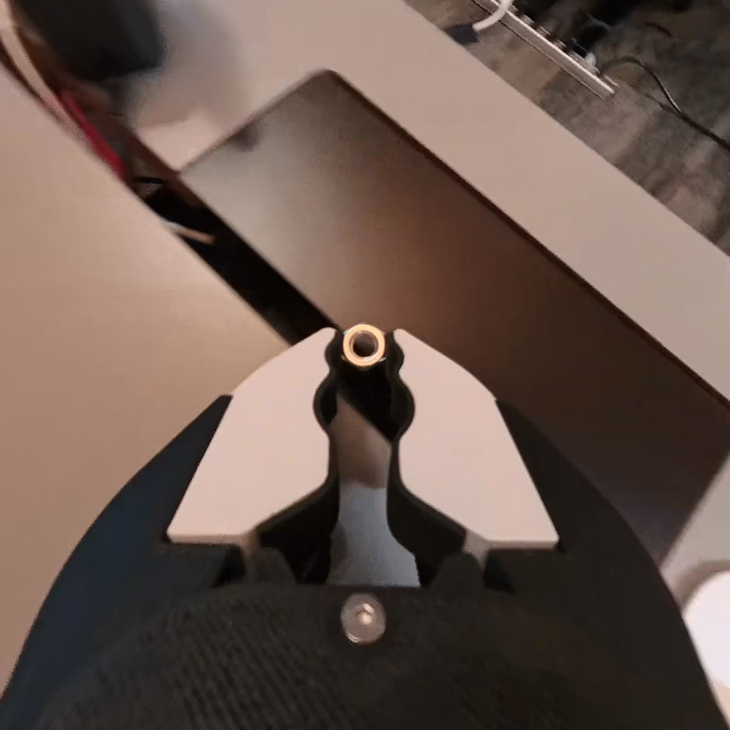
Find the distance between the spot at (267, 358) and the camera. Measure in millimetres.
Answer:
154 millimetres
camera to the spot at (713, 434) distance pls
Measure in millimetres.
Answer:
161 millimetres
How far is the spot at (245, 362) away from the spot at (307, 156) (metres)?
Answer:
0.102 metres
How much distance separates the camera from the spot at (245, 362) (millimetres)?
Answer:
153 millimetres
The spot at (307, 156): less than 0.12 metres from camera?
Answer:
no
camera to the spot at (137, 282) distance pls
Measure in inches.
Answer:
6.2 inches
